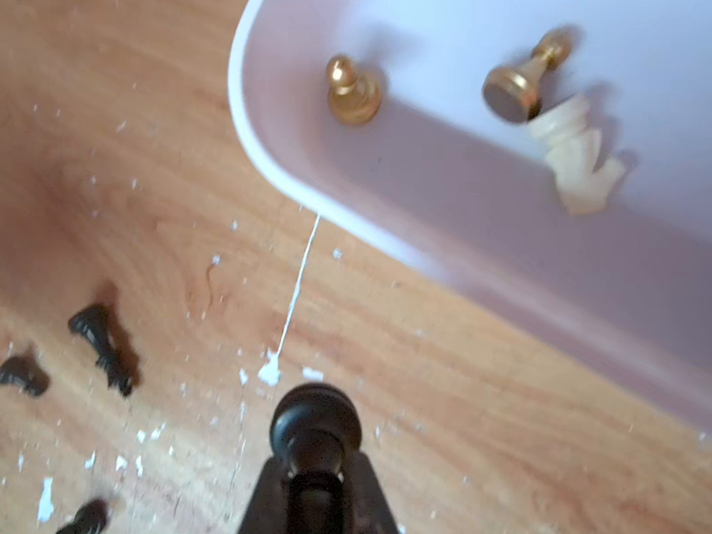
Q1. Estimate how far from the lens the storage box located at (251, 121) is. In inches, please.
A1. 6.5 inches

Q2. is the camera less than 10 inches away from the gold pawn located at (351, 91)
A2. Yes

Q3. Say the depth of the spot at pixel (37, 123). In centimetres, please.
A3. 26.5 centimetres

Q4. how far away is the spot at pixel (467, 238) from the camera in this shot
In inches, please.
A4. 8.4 inches

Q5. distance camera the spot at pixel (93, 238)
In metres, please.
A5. 0.253 metres

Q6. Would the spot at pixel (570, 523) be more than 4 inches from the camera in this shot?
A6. Yes

